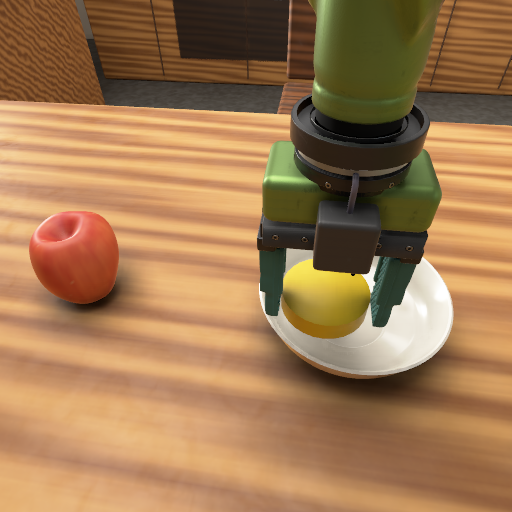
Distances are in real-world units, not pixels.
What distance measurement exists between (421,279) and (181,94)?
2771 millimetres

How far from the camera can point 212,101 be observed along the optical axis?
2.691m

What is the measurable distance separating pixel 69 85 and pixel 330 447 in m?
2.486

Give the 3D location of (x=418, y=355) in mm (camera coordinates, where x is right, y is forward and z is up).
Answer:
(141, 333, -87)

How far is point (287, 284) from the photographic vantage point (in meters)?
0.322

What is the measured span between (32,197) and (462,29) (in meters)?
2.837

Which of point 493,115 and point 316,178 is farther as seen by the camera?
point 493,115

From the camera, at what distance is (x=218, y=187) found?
57.9cm

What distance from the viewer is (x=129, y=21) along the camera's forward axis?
2696 millimetres

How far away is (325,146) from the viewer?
7.06 inches

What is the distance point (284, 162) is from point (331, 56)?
0.212ft

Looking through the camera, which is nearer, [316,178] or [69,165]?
[316,178]

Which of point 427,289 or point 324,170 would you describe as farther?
point 427,289

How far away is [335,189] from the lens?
19.5 centimetres

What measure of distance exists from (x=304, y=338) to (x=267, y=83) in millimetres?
2833

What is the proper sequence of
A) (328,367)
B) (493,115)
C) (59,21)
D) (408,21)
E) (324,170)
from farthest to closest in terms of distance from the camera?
(493,115)
(59,21)
(328,367)
(324,170)
(408,21)

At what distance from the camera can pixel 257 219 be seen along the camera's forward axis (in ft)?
1.715

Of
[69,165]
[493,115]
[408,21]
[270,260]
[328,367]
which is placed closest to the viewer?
[408,21]

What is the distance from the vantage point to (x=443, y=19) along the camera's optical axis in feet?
7.927

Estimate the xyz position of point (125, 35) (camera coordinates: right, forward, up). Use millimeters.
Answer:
(-942, 2765, 1592)

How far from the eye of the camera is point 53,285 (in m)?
0.379

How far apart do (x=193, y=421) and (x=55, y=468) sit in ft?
0.367

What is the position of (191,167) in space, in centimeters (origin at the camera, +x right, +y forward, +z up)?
(-10.4, 62.0, 14.3)
